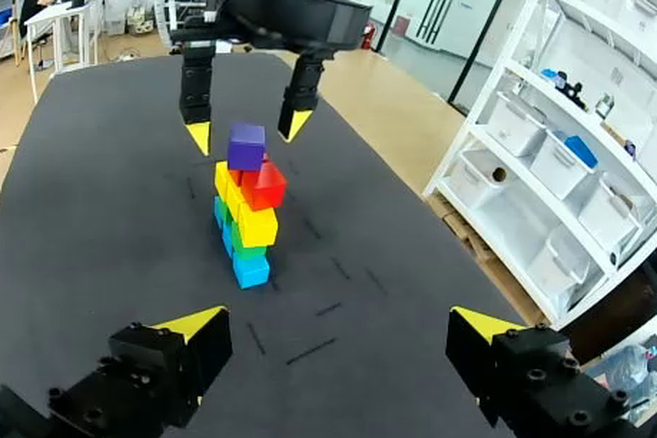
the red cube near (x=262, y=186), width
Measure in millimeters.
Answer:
My estimate is 40 mm.
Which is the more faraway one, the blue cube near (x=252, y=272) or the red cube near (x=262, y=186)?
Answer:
Probably the blue cube.
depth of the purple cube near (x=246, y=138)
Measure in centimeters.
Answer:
Around 23.9 cm.
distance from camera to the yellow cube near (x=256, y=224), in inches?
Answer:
The yellow cube near (x=256, y=224) sits about 10.3 in away.
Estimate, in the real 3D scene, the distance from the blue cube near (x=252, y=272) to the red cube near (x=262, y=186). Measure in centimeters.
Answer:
Roughly 9.6 cm in a straight line.
